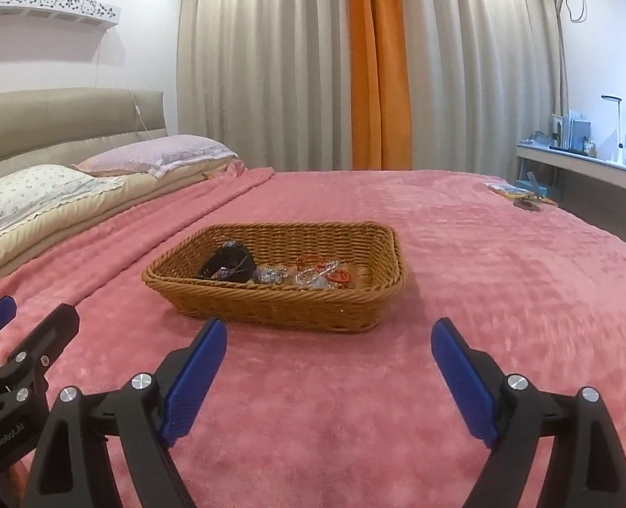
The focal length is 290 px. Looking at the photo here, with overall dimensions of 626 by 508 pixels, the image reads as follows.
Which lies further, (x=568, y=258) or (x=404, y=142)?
(x=404, y=142)

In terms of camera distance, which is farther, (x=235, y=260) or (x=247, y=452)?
(x=235, y=260)

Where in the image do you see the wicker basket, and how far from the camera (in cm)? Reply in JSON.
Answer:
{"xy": [284, 306], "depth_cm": 26.3}

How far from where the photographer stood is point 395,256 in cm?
29.1

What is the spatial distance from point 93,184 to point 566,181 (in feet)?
8.74

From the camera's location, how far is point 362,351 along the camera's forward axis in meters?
0.25

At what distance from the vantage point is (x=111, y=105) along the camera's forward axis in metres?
1.11

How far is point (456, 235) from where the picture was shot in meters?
0.49

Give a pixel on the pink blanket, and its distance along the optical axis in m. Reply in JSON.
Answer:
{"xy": [332, 412], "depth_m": 0.192}

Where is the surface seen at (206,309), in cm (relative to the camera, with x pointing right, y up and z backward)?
(-11.7, -6.0, -29.9)

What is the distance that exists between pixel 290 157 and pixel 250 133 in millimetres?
363

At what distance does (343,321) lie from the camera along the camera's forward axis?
0.876 ft

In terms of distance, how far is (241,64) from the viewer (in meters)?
1.78

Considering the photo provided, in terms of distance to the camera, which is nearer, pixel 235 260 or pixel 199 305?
pixel 199 305

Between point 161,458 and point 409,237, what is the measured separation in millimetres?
501

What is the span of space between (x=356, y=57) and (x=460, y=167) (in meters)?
1.08

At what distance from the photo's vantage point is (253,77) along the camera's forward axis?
1.80m

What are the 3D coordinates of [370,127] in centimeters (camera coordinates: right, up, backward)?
(38.6, 86.5, -182.5)

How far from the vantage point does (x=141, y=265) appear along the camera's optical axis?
18.15 inches
